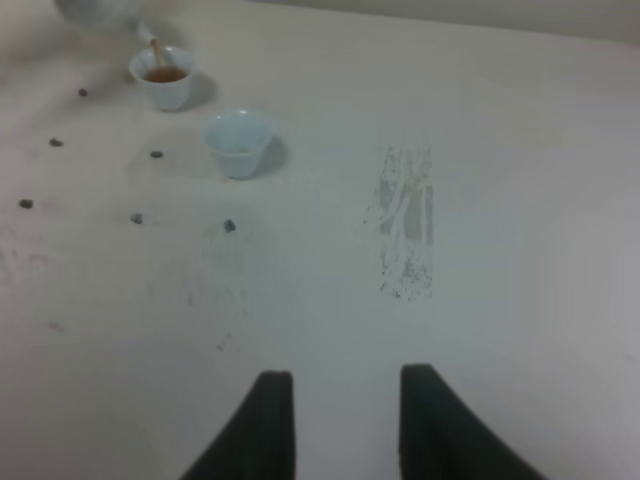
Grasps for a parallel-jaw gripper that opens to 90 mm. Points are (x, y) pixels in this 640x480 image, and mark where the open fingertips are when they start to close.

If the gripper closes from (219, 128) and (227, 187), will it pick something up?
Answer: Yes

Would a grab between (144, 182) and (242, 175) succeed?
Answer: No

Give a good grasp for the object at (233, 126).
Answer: [[192, 159], [285, 150]]

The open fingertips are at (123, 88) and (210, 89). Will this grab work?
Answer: Yes

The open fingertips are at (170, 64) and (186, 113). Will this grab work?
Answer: Yes

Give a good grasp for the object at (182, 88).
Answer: [[125, 95], [209, 82]]

